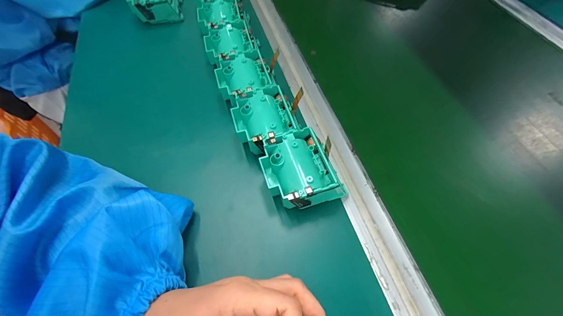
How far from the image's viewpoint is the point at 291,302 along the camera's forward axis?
0.176m

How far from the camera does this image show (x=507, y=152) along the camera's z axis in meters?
0.745

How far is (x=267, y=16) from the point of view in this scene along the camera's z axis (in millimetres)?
474

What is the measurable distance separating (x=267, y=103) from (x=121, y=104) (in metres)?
0.859

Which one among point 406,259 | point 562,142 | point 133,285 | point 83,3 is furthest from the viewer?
point 562,142

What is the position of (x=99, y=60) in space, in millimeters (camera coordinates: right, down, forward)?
(-543, -290, 825)

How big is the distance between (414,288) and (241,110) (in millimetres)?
249

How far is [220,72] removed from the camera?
35.9 cm

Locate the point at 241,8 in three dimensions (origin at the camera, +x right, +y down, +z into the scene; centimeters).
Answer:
(-6.6, -24.5, 45.6)

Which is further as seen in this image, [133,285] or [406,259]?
[406,259]

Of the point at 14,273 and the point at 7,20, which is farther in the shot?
the point at 7,20

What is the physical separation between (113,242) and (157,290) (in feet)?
0.151

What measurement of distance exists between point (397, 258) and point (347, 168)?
0.106 meters

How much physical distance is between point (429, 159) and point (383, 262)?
2.222 feet

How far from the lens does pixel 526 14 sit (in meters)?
0.494

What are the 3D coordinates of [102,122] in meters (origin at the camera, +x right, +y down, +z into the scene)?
(-0.687, -0.135, 1.065)

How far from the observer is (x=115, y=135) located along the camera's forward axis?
110.4 cm

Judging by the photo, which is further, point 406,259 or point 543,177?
point 543,177

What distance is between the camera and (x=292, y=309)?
174 mm

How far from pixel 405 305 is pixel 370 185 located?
0.390 feet

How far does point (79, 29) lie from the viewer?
2.403ft

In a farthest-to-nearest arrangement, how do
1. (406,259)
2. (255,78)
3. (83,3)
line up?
1. (83,3)
2. (255,78)
3. (406,259)

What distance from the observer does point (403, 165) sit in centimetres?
86.3
